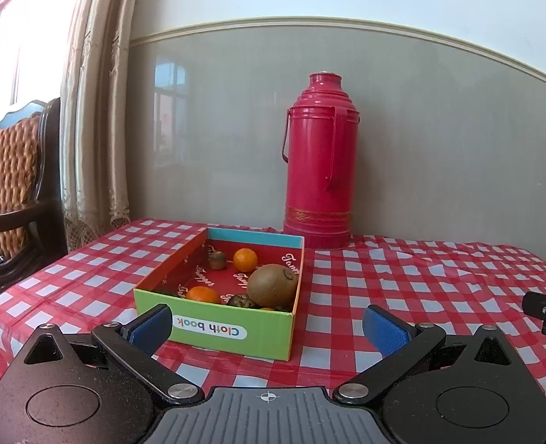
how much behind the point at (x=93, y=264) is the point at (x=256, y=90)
Approximately 0.24 meters.

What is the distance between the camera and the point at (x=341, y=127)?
Approximately 0.48 meters.

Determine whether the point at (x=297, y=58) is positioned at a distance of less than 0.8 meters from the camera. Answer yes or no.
Yes.

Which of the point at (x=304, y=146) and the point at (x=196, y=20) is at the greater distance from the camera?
The point at (x=196, y=20).

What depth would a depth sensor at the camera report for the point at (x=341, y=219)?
Approximately 0.57 meters.

